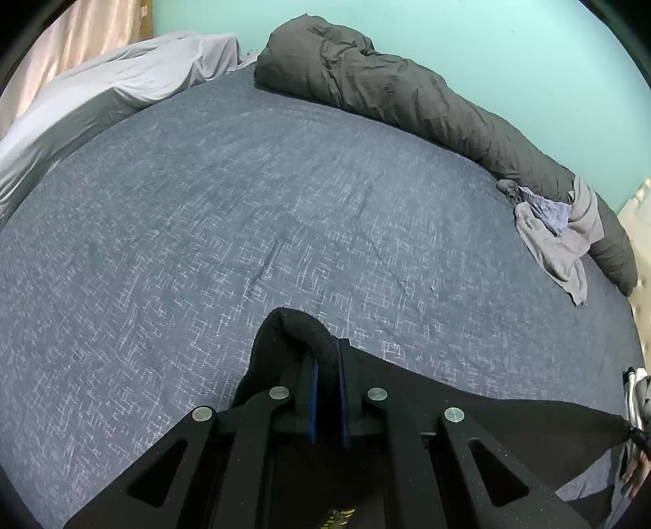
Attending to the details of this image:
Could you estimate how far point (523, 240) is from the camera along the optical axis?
0.42 metres

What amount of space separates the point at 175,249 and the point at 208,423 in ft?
0.68

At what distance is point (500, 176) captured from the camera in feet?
1.76

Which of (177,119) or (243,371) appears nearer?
(243,371)

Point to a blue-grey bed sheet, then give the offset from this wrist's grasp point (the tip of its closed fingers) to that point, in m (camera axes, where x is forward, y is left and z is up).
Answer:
(243, 224), offset (0.128, 0.092, 0.089)

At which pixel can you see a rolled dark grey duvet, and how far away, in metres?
[407,94], 0.454 metres

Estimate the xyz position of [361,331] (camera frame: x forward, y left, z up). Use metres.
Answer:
(0.222, -0.030, -0.053)

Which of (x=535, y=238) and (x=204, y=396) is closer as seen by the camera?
(x=204, y=396)

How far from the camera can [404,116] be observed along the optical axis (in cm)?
49.9

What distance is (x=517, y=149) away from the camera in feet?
1.62

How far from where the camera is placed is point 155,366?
0.15 m

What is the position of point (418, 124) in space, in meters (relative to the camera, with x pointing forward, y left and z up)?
(0.505, -0.222, 0.367)

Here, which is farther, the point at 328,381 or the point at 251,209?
the point at 251,209

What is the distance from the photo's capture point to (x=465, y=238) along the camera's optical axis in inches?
13.72

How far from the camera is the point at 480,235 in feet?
1.20

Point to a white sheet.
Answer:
(101,94)

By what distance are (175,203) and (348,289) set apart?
229 mm

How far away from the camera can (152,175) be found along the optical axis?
27.1 centimetres

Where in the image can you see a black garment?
[488, 427]

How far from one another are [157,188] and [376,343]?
32.5 centimetres

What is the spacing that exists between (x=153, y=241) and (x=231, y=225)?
0.09 m
